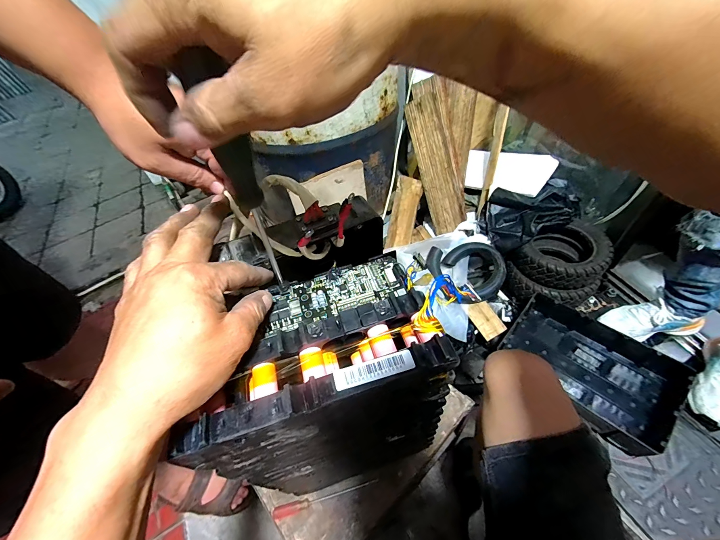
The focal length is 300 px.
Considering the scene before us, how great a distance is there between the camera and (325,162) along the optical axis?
86.4 centimetres

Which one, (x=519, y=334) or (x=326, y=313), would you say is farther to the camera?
(x=519, y=334)

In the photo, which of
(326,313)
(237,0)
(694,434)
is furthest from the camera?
(694,434)

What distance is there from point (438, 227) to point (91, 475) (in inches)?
40.05

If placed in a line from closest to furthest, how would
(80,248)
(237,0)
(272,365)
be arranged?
1. (237,0)
2. (272,365)
3. (80,248)

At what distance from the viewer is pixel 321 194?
35.73 inches

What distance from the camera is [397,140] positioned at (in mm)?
1023

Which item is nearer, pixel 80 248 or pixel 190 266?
pixel 190 266

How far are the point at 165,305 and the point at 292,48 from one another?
16.3cm

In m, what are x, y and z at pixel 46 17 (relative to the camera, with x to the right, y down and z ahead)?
(-0.219, -0.177, 0.213)

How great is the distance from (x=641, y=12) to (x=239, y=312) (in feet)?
0.840

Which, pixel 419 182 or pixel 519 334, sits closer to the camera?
pixel 519 334

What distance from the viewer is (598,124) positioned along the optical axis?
0.153m

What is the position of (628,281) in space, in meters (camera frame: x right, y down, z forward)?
(0.862, 0.036, 0.981)

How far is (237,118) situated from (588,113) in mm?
168

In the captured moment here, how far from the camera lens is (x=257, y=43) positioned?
0.120 m

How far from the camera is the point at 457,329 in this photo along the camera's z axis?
925mm

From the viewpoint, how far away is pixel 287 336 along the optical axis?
0.251 metres

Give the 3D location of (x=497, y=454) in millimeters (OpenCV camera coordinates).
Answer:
(213, 286, 472)

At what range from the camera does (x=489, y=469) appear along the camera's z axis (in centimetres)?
48.2

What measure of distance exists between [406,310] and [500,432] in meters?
0.350

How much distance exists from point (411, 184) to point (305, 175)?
34.9 cm

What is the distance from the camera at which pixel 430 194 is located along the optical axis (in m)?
1.027
